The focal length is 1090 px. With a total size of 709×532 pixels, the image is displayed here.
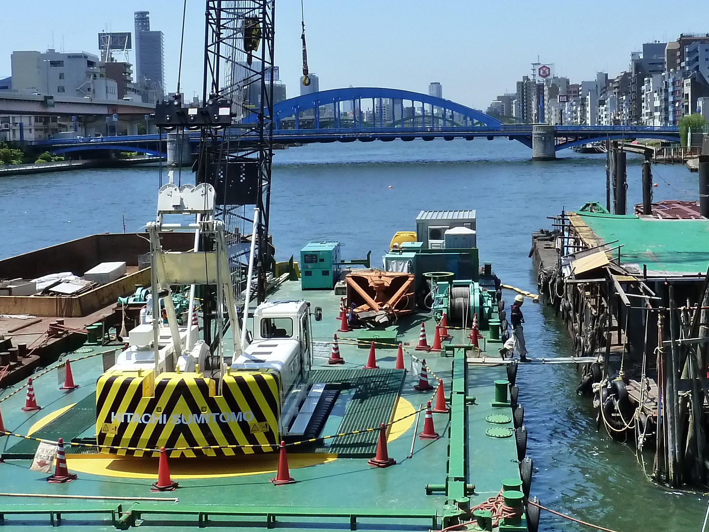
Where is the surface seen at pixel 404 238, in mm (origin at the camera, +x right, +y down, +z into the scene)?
(1730, -977, 37934)

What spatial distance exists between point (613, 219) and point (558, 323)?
18.2 feet

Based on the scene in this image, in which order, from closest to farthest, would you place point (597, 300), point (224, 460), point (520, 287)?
point (224, 460), point (597, 300), point (520, 287)

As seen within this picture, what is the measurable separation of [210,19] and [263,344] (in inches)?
950

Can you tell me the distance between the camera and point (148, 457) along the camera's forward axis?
1527 centimetres

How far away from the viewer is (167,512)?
43.4 feet

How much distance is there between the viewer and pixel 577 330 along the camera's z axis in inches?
1264

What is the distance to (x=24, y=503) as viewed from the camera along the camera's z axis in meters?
14.0

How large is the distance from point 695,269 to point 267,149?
61.5 ft

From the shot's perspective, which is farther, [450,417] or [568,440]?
[568,440]

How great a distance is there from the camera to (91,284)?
2966 cm

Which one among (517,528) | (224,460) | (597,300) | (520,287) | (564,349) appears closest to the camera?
(517,528)

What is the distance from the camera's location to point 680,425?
1927 cm

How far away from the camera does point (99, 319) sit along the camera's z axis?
1026 inches

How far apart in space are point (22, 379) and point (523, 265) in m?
34.8

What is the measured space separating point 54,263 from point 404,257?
1346 centimetres

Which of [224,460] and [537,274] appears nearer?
[224,460]

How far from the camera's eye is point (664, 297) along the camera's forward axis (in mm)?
22935

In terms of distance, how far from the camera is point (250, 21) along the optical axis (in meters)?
38.0

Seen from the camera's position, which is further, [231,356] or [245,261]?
[245,261]

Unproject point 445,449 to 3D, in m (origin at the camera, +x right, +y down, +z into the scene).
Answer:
(1.31, 2.60, 15.84)

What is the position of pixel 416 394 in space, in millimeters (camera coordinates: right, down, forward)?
(1059, 2155, 18676)

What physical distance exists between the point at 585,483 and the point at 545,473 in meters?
1.08
